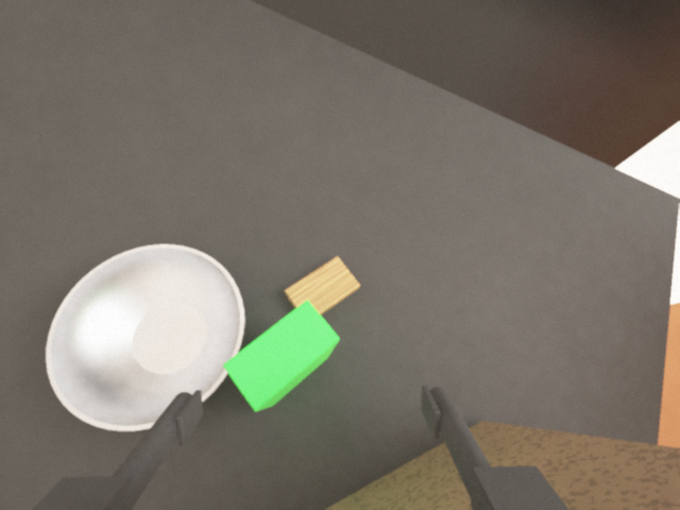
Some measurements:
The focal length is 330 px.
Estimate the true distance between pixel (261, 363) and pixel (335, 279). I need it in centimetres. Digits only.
13.6
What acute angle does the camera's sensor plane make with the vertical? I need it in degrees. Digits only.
66
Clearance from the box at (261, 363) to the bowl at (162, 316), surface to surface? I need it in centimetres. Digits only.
0.9
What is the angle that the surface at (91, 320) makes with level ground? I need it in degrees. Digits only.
48
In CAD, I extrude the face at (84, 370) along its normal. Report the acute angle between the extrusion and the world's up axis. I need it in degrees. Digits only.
51
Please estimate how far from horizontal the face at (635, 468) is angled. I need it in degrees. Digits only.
90
